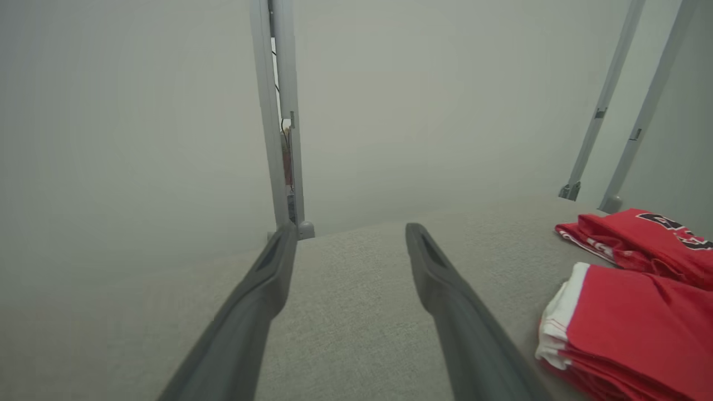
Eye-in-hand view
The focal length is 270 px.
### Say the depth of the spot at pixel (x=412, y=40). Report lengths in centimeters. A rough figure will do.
That's 59 centimeters.

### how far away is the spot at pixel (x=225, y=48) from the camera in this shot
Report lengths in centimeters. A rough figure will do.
Roughly 47 centimeters.

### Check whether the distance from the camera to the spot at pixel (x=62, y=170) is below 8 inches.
nope

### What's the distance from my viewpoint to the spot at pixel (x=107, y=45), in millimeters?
404 millimeters or so.

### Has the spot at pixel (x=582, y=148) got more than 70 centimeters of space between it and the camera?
yep

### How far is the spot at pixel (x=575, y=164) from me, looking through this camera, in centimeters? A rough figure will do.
It's roughly 97 centimeters from the lens.

